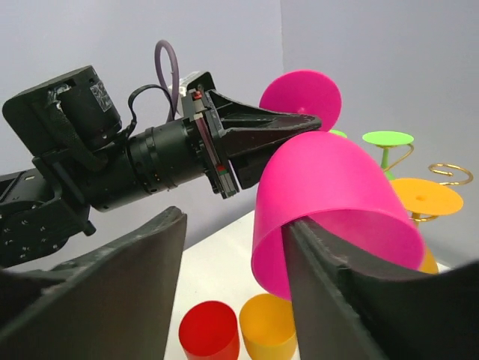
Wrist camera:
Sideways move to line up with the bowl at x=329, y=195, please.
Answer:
Right: 42 millimeters.
